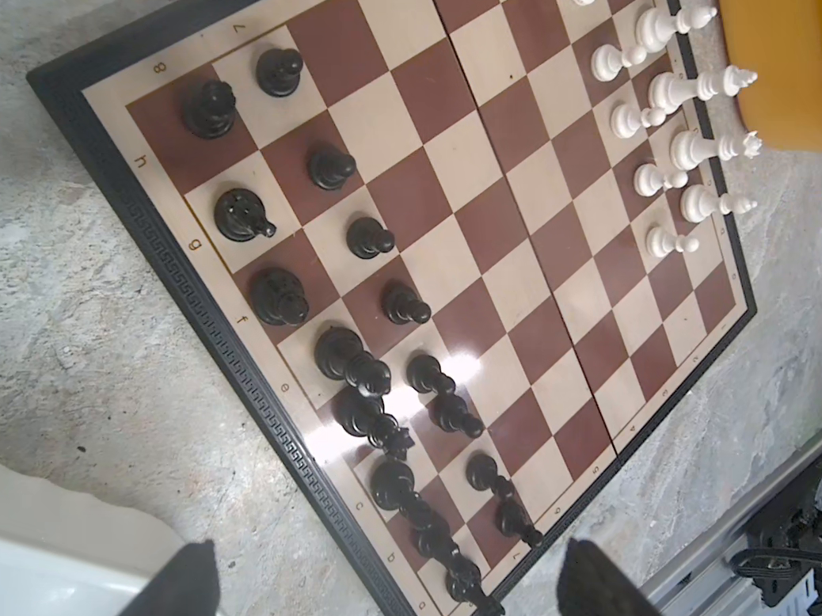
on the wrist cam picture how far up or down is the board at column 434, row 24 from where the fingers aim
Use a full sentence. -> To line the gripper up with the board in its own frame, it must move 0.072 meters up.
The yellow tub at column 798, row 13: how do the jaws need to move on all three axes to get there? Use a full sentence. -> Reaching the yellow tub means the fingers travel 0.222 meters right, 0.073 meters up and 0.244 meters forward.
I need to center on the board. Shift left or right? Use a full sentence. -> To reach the board, the hand has to go right.
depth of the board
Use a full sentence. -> The board is at a depth of 0.223 meters.
